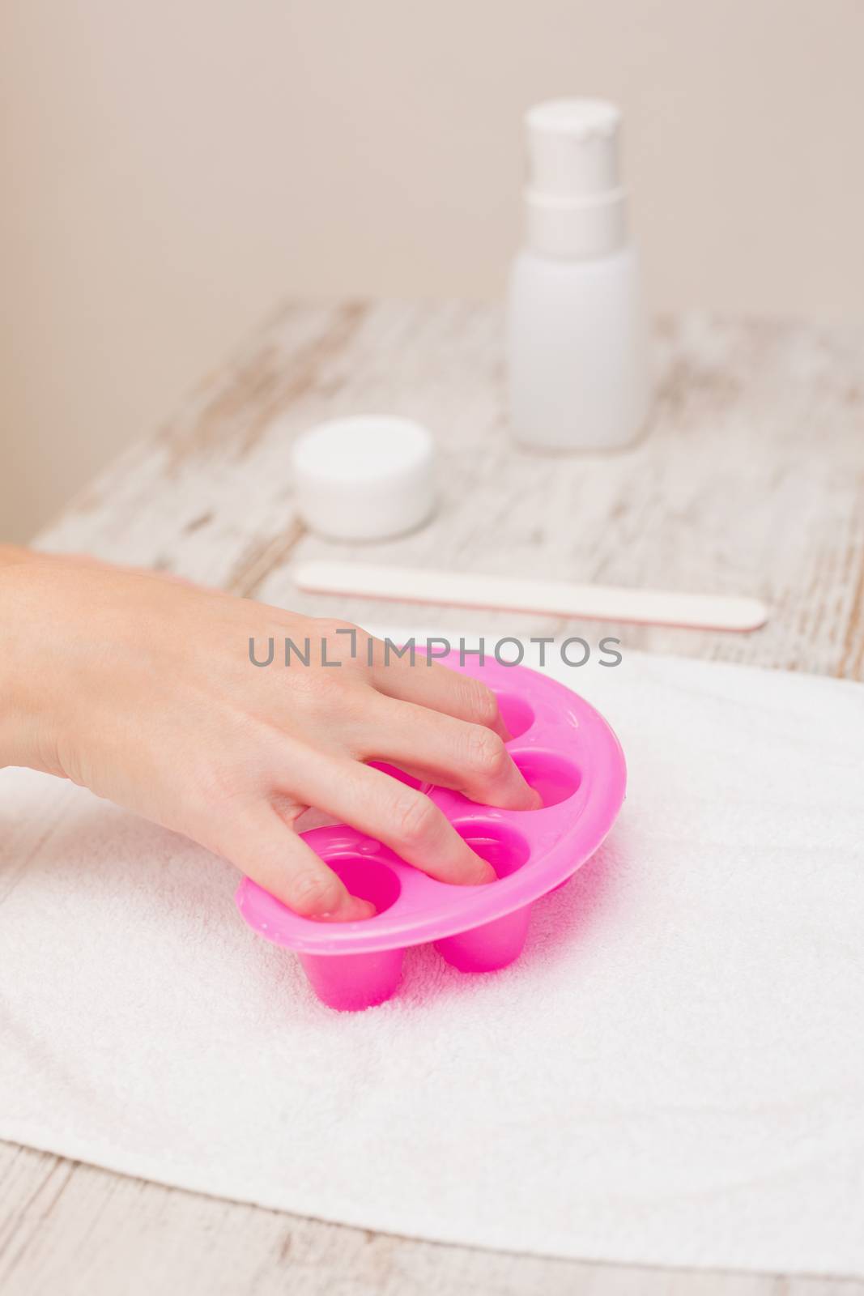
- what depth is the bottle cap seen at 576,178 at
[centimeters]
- That's 76.9 cm.
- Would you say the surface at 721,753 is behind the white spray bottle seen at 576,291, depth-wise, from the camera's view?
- No.
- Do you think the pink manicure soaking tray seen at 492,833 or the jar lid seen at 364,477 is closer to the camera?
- The pink manicure soaking tray, by the look of it.
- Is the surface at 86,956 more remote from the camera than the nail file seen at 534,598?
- No.
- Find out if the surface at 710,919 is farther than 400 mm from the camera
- Yes.
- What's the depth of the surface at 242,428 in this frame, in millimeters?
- About 879 mm from the camera.
